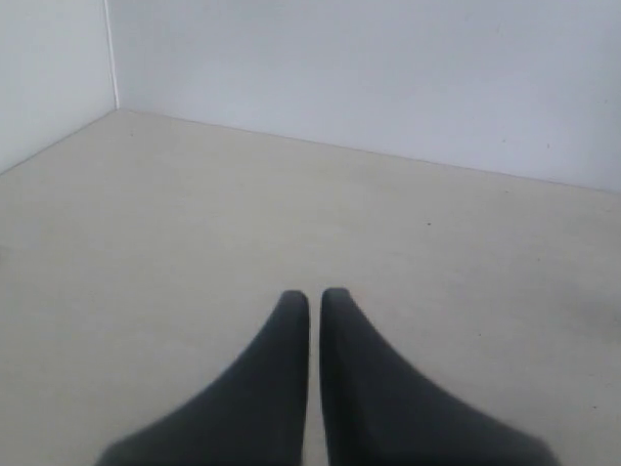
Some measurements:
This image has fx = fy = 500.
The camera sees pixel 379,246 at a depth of 49.4 cm.
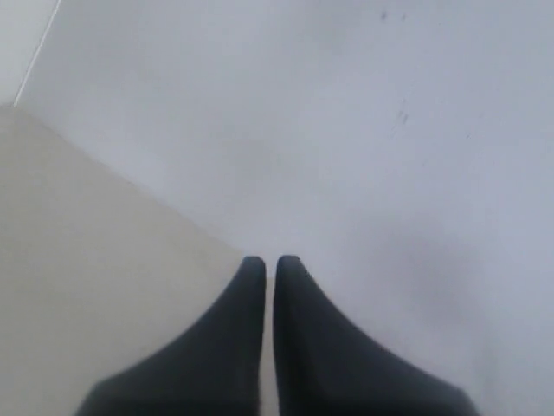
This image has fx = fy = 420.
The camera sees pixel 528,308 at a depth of 66.1 cm.
